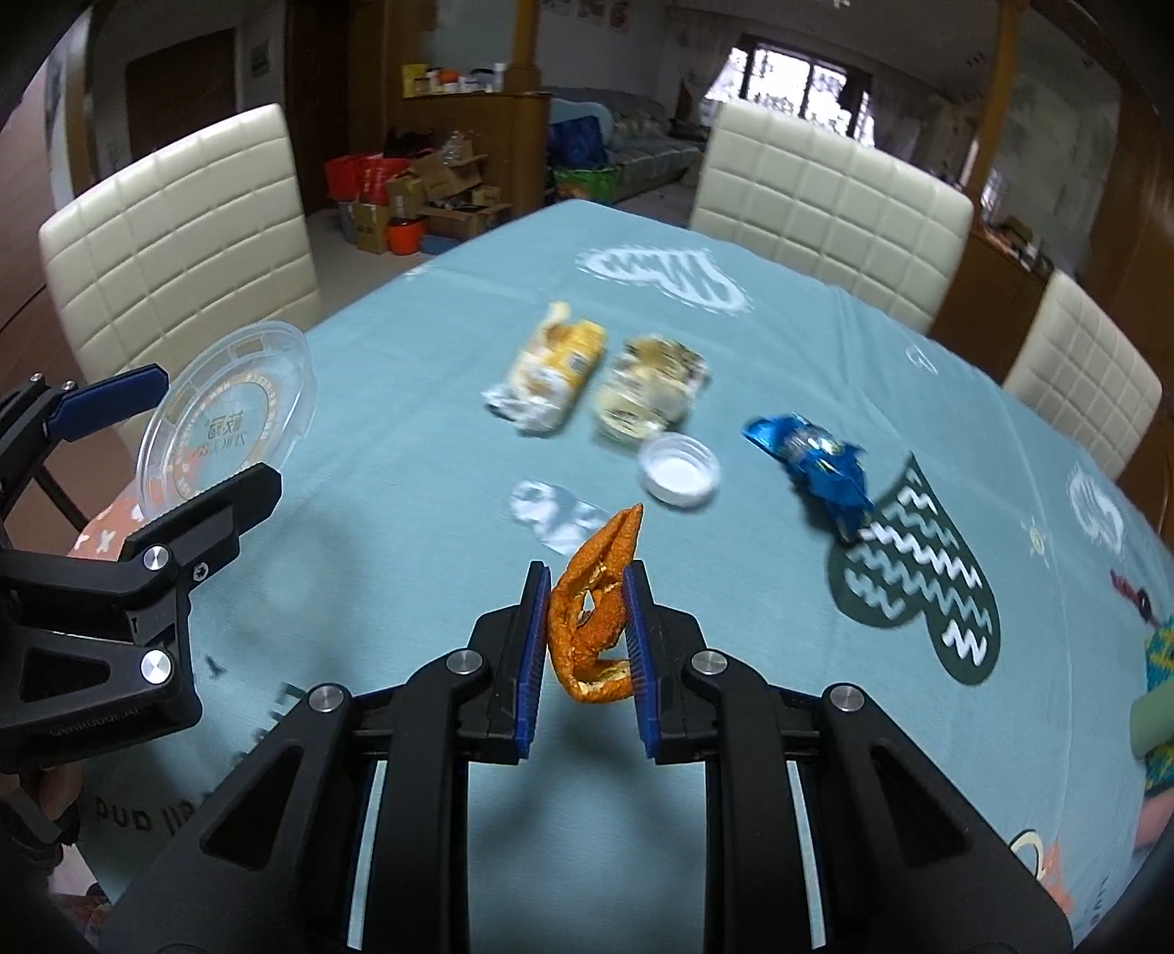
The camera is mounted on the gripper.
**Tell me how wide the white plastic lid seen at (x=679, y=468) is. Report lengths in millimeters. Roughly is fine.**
Edge to edge, the white plastic lid seen at (x=679, y=468) spans 43 millimeters.

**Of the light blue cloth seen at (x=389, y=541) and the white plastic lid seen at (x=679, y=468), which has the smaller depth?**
The nearer to the camera, of the light blue cloth seen at (x=389, y=541) and the white plastic lid seen at (x=679, y=468), is the light blue cloth.

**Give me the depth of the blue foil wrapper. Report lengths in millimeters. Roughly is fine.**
The distance between the camera and the blue foil wrapper comes out to 205 millimeters.

